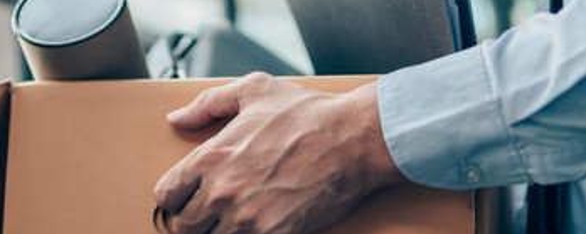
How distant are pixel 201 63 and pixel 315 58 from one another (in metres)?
0.12

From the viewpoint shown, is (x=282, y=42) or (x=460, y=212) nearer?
(x=460, y=212)

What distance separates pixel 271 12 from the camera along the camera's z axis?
2.50 meters

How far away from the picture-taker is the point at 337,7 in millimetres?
998

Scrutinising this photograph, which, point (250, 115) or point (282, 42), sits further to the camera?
point (282, 42)

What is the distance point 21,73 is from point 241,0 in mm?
694

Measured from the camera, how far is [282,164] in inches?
30.6

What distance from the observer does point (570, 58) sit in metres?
0.72

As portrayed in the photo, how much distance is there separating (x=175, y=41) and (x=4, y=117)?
419mm

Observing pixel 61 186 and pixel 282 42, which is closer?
pixel 61 186

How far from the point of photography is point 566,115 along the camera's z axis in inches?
28.9

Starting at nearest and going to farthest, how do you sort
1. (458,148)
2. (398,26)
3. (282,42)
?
1. (458,148)
2. (398,26)
3. (282,42)

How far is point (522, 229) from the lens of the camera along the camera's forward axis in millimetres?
1020

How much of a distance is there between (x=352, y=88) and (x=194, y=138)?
0.12 meters

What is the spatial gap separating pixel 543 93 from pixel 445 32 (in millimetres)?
89

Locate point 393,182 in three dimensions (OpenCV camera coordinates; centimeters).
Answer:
(7, 4, 76)

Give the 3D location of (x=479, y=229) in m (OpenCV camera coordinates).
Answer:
(0.12, 0.08, 0.77)

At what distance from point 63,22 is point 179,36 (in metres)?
0.39

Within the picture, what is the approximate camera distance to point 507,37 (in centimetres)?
76

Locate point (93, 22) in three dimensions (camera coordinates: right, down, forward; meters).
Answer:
(-0.15, -0.07, 0.85)

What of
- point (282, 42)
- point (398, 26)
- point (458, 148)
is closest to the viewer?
point (458, 148)

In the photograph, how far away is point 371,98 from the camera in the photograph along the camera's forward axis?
78 cm

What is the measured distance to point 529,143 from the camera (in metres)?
0.74
